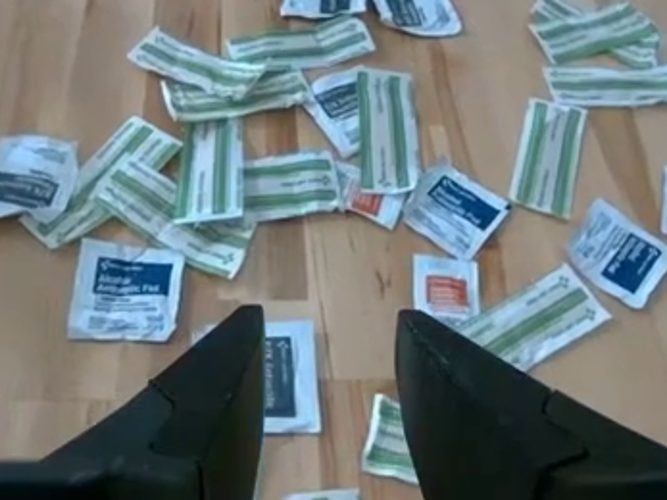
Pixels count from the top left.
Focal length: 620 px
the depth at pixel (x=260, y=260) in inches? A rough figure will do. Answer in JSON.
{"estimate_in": 12}
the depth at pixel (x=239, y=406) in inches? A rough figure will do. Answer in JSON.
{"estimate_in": 3}
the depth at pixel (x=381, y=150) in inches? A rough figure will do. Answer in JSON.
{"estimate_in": 14}
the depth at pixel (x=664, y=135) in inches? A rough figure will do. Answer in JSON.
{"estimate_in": 15}
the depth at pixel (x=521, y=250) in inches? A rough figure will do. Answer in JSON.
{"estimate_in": 13}
